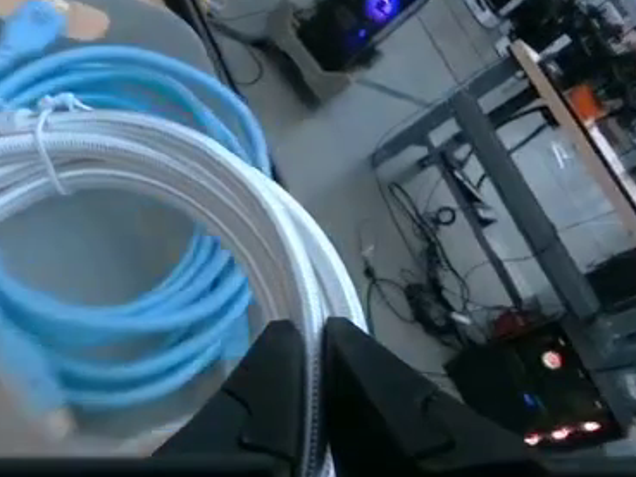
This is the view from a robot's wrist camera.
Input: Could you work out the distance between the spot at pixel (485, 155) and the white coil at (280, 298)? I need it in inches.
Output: Around 105.8 in
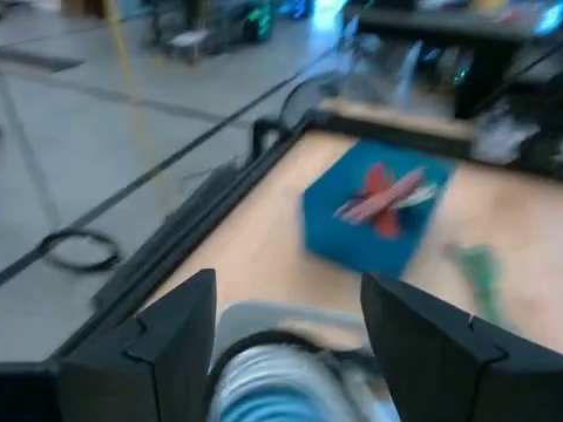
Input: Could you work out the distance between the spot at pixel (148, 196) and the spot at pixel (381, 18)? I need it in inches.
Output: Around 57.7 in
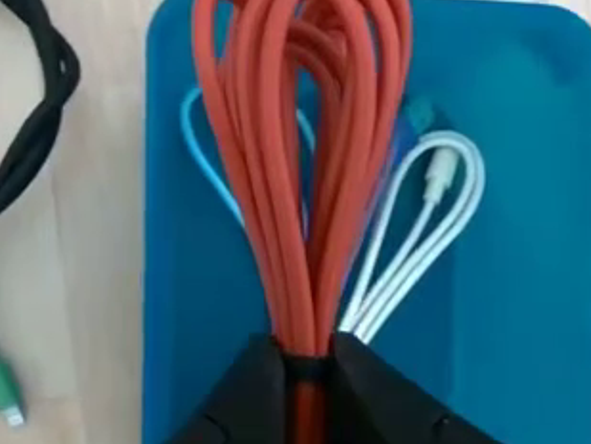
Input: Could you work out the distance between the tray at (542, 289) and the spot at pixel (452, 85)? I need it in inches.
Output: Around 2.8 in
